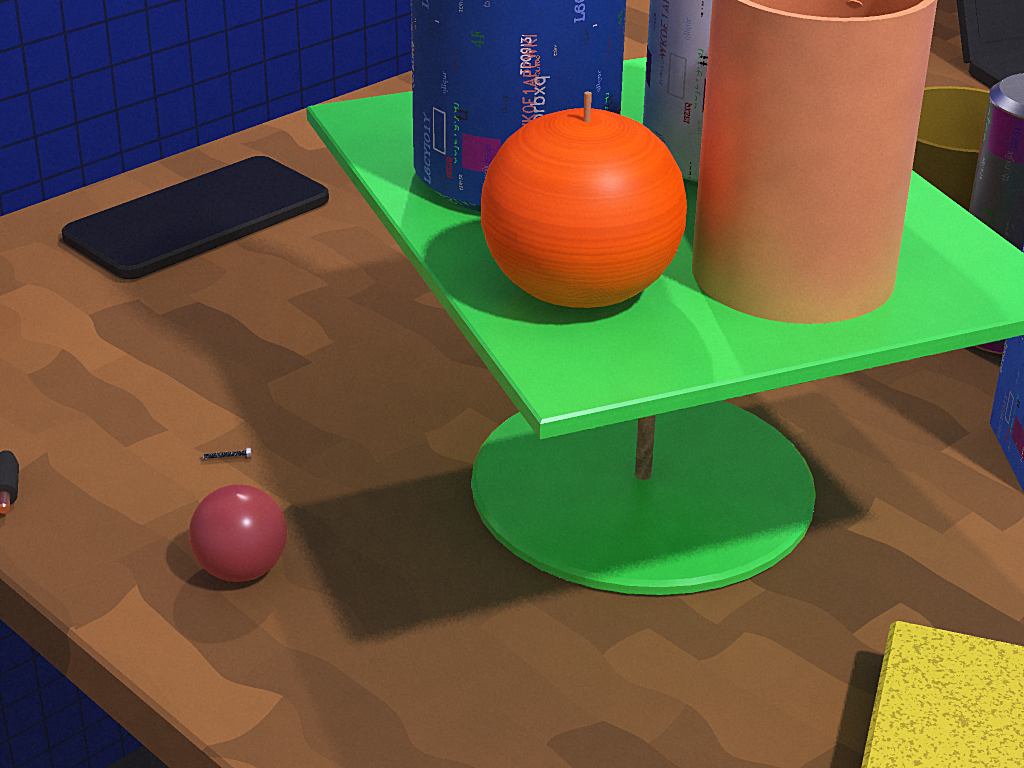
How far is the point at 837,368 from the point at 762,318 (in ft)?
0.12

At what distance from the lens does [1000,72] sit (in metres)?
1.17

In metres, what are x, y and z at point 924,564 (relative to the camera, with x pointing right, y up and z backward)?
(0.174, -0.076, -0.745)

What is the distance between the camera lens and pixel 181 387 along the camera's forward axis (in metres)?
0.85

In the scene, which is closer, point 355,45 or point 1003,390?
point 1003,390

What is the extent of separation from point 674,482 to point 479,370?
0.446ft

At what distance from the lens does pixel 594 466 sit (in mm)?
788

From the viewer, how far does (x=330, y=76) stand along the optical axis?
1.42 metres

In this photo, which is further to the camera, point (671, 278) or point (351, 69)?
point (351, 69)

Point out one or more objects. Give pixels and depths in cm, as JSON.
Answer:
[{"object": "bolt", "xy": [228, 454], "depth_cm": 80.1}, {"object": "phone", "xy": [193, 216], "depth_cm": 98.6}]

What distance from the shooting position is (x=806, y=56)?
0.57 meters

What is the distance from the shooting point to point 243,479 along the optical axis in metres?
0.79

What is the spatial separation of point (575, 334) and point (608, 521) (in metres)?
0.16

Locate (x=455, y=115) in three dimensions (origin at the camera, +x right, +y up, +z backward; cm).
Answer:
(-2.1, 10.2, -67.0)

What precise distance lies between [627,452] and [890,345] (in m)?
0.21

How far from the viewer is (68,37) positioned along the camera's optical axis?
1227 mm

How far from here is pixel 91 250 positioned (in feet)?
3.13

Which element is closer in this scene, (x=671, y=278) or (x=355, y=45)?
(x=671, y=278)
